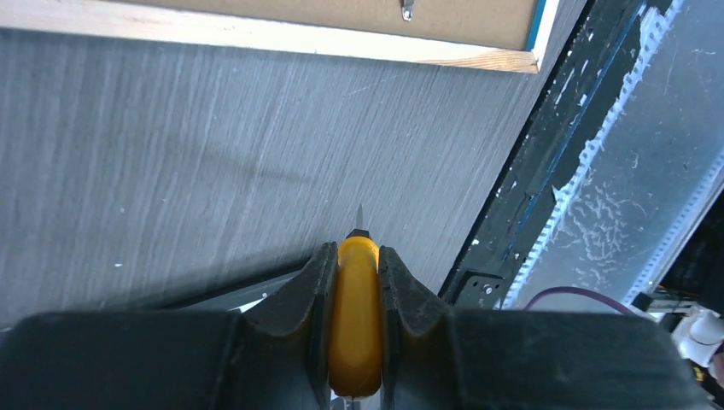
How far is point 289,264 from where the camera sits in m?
0.284

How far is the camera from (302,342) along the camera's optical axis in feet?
0.207

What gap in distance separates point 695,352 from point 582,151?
0.749 meters

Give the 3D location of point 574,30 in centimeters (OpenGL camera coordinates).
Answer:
(19.0, 15.8, -32.6)

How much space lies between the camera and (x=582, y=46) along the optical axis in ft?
1.107

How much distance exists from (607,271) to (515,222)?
0.287m

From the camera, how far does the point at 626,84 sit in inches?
15.35

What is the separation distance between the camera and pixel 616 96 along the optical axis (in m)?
0.390

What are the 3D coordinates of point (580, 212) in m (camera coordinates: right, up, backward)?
(0.270, -0.006, -0.454)

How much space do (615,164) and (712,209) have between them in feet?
1.467

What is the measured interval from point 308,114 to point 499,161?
200 millimetres

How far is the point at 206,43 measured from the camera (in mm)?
192

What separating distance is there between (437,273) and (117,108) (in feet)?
0.985

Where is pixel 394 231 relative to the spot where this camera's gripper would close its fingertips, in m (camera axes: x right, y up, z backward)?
(0.031, -0.003, -0.173)

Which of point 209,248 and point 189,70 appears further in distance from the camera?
point 209,248

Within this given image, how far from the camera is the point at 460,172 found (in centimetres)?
33.0

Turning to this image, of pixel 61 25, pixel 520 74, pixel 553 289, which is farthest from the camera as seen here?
pixel 553 289

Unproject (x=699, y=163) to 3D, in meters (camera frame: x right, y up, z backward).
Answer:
(0.521, 0.068, -0.562)

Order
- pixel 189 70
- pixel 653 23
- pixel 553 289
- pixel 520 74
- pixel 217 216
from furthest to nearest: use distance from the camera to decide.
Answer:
pixel 553 289
pixel 653 23
pixel 520 74
pixel 217 216
pixel 189 70

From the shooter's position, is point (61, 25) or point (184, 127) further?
point (184, 127)

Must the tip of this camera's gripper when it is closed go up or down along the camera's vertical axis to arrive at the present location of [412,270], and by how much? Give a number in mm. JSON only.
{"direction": "down", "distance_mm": 43}

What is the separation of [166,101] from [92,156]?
0.048 m

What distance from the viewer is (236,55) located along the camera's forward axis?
0.207m

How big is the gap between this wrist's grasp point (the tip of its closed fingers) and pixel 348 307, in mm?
46

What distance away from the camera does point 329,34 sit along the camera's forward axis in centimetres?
21.9

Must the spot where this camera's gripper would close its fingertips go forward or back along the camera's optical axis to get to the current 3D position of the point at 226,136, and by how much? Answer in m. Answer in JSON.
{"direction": "forward", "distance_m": 0.073}
